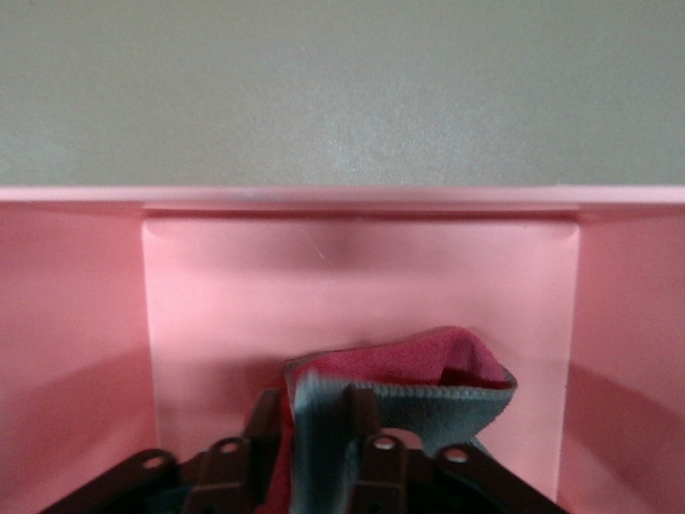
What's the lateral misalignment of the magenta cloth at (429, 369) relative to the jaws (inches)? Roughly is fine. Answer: With respect to the gripper tips, the lateral displacement of the magenta cloth at (429, 369) is 2 in to the right.
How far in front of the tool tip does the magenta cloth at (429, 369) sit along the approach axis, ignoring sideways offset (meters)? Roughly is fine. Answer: In the gripper's forward direction, the gap from the tips to the magenta cloth at (429, 369) measures 0.02 m.
